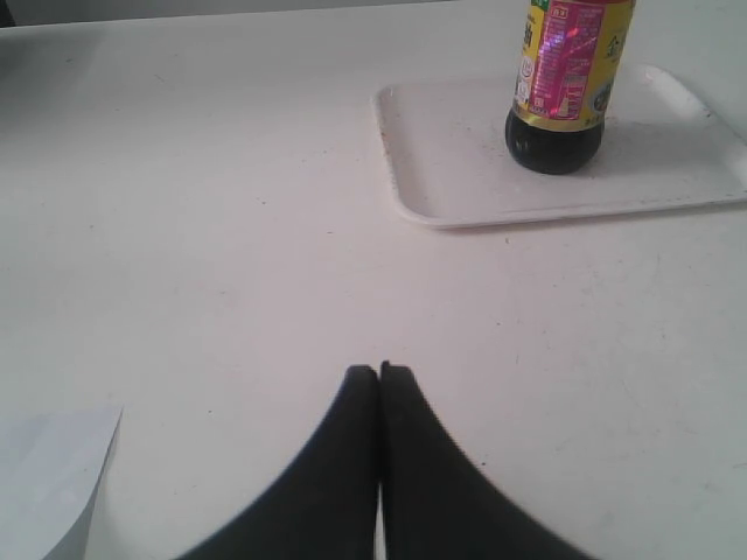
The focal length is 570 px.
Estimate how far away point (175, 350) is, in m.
0.295
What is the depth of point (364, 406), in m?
0.097
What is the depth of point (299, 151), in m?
0.438
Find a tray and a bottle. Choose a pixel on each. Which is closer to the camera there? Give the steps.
Tray: pixel (670, 154), depth ≈ 42.0 cm
Bottle: pixel (574, 40), depth ≈ 33.5 cm
Depths: 33.5 < 42.0
Closer to the camera: bottle
